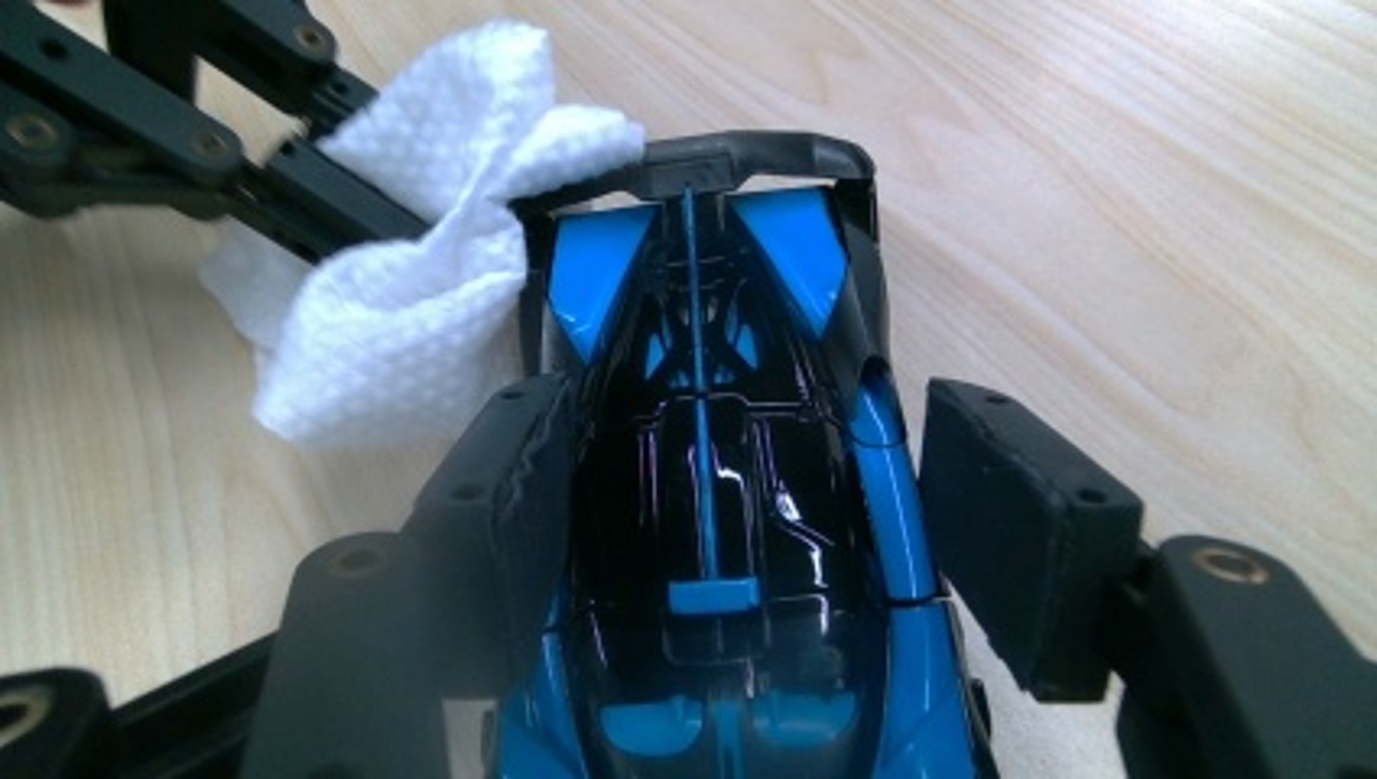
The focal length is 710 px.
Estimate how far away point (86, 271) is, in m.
0.183
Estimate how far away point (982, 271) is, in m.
0.155
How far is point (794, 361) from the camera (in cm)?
9.4
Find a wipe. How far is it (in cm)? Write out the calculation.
Pixel: (381, 332)
Edge pixels: (258, 417), (570, 104)
Apparent span = sqrt((570 - 258)^2 + (417 - 104)^2) = 442 px
Real span ≈ 7.4 cm
Depth = focal length * real span / apparent span = 710 * 7.4 / 442 = 11.9 cm
